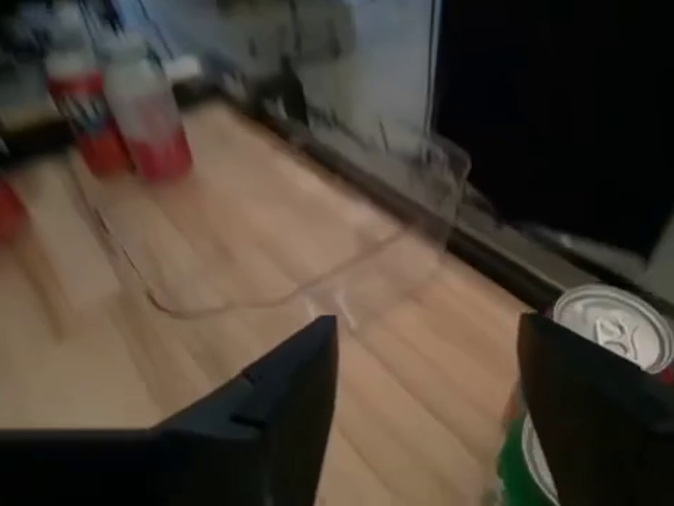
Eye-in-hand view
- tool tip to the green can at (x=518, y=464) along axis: 7.4 centimetres
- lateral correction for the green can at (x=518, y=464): right
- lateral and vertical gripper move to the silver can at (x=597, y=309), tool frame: right: 10.0 centimetres and down: 5.0 centimetres
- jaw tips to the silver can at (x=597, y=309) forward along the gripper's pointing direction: 10.8 centimetres
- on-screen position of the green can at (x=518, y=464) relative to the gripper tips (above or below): below
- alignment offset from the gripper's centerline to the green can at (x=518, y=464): right: 5.9 centimetres and down: 11.7 centimetres
